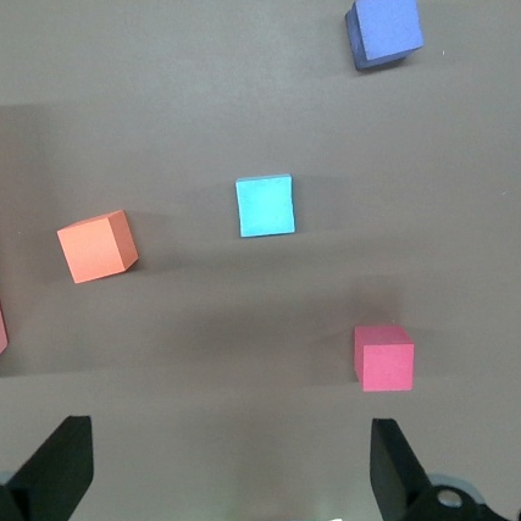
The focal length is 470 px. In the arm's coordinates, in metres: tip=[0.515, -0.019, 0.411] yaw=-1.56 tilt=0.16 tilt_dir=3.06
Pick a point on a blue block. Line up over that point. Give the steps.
Blue block: pixel (383, 20)
Going straight down, the gripper lands at: (258, 226)
Gap right in the picture ≈ 0.128 m
Gap up in the picture ≈ 0.204 m
Picture right, in the arm's axes = (cos(yaw), sin(yaw)) = (cos(-1.56), sin(-1.56)) = (0.011, -1.000)
Picture up, in the arm's axes = (-sin(yaw), cos(yaw)) = (1.000, 0.011)
Move = gap right * picture right + gap up * picture up = 0.128 * (0.011, -1.000) + 0.204 * (1.000, 0.011) = (0.205, -0.126) m
Target = tip + move = (0.515, -0.019) + (0.205, -0.126) = (0.720, -0.145) m
Length of the move = sqrt(0.205^2 + (-0.126)^2) = 0.241 m
Already lined up (within 0.02 m)? 0.241 >= 0.02, so no
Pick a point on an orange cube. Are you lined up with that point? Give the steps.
Orange cube: pixel (98, 245)
Going straight down, the gripper lands at: (258, 226)
Gap right in the picture ≈ -0.175 m
Gap up in the picture ≈ -0.018 m
Picture right, in the arm's axes = (cos(yaw), sin(yaw)) = (cos(-1.56), sin(-1.56)) = (0.011, -1.000)
Picture up, in the arm's axes = (-sin(yaw), cos(yaw)) = (1.000, 0.011)
Move = gap right * picture right + gap up * picture up = -0.175 * (0.011, -1.000) + (-0.018) * (1.000, 0.011) = (-0.020, 0.175) m
Target = tip + move = (0.515, -0.019) + (-0.020, 0.175) = (0.495, 0.156) m
Length of the move = sqrt((-0.020)^2 + 0.175^2) = 0.176 m
Lined up (within 0.02 m)? 0.176 >= 0.02, so no
